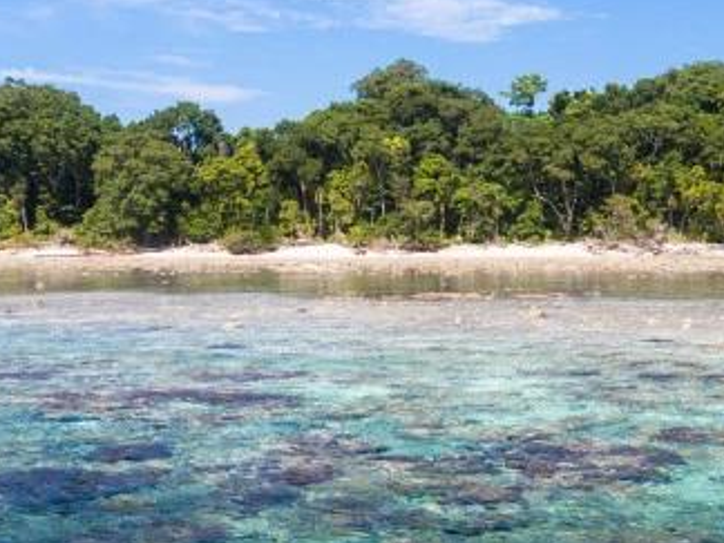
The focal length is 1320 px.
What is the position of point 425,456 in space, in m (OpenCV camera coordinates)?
(0.64, 1.82, 12.98)

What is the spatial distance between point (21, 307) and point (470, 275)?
991 inches

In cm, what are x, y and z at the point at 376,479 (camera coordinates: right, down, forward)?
(14, 188, 1196)

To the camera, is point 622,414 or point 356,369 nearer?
point 622,414

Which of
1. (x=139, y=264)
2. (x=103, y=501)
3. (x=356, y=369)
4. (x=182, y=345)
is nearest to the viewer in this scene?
(x=103, y=501)

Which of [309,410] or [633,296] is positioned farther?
[633,296]

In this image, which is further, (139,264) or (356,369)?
(139,264)

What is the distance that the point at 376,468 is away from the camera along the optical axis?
12.5 m

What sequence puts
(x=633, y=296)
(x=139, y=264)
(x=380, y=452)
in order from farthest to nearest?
(x=139, y=264) → (x=633, y=296) → (x=380, y=452)

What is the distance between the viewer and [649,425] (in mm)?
14576

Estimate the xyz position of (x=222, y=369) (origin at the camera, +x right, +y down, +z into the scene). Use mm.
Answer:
(-2139, 1533, 20859)

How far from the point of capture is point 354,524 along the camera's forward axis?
1032 cm

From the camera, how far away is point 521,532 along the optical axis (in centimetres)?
985

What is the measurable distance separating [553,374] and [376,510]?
9.09 meters

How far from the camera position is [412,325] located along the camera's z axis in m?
29.2

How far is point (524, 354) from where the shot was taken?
22.4 meters

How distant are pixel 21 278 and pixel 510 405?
49285mm

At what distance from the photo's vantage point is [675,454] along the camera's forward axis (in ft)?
42.0

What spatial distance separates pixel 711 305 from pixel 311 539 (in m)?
27.3

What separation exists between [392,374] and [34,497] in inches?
352

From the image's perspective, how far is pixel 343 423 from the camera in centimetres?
1521

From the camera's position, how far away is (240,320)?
31747 millimetres

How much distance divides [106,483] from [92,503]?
78 centimetres
